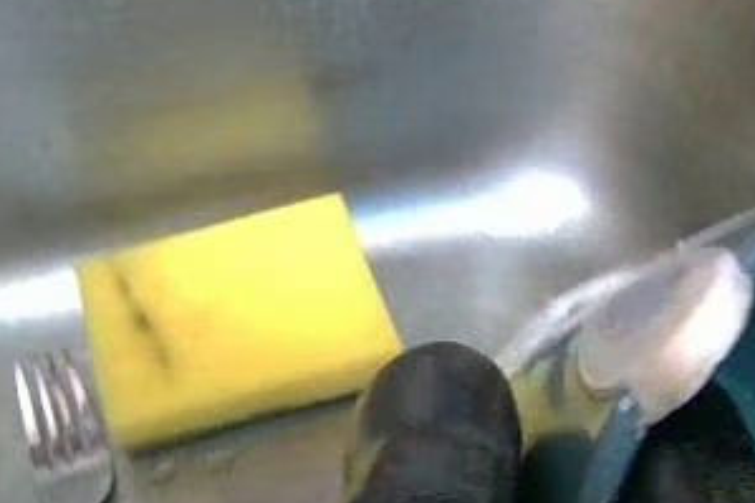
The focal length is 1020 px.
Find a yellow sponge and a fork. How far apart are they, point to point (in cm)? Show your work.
Yellow sponge: pixel (246, 317), depth ≈ 32.4 cm
Fork: pixel (66, 441), depth ≈ 32.1 cm
Offset in the image plane ≈ 6.9 cm
Depth offset = 32.4 - 32.1 = 0.3 cm
Total distance = √(offset in the image plane² + depth offset²) = √(6.9² + 0.3²) = 6.9 cm
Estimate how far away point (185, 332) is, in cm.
31.9
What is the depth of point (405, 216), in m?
0.362
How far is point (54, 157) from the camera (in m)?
0.313
